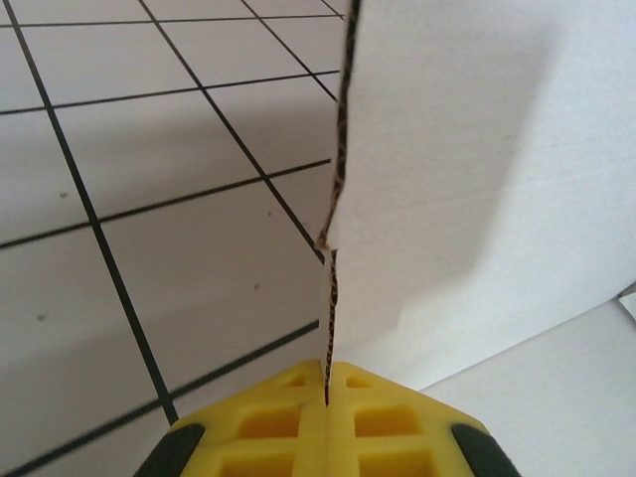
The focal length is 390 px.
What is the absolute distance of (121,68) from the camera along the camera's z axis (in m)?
0.284

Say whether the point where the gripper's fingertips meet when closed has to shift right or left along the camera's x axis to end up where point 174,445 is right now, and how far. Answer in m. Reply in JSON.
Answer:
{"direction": "left", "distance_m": 0.023}

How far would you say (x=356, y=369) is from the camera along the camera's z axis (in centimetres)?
8.7

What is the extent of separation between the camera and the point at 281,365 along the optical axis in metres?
0.179

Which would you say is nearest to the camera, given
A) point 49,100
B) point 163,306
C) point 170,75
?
point 163,306

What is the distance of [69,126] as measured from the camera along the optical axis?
0.237 meters

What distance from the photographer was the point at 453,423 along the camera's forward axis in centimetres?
6.4

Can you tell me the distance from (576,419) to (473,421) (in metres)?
0.178

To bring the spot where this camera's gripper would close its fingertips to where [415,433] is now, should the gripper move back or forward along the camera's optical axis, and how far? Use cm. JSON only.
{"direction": "back", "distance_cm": 3.1}

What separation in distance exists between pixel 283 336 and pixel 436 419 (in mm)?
128

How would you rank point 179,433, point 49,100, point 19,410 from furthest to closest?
1. point 49,100
2. point 19,410
3. point 179,433

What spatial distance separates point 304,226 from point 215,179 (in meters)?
0.062

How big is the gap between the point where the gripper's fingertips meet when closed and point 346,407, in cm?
2.5

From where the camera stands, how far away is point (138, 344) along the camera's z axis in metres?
0.169

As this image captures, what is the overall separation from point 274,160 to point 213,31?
17.0 cm

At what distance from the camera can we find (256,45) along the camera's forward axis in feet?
1.146

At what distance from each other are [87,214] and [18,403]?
0.095 m

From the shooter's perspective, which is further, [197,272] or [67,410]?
[197,272]

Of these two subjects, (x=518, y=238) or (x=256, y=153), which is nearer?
(x=518, y=238)

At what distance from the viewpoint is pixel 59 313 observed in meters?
0.169

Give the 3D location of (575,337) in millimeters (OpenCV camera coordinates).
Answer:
(152, 57, 228)

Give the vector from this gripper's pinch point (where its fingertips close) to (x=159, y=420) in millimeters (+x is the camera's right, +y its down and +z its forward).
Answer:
(-63, 37, 60)

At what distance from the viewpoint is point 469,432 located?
6.1 cm

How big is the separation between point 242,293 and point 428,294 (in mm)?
108

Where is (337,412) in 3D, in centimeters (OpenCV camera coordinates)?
(0.4, 3.0, 6.8)

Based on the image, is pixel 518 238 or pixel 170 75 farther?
pixel 170 75

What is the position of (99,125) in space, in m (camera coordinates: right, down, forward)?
(-0.135, -0.072, 0.244)
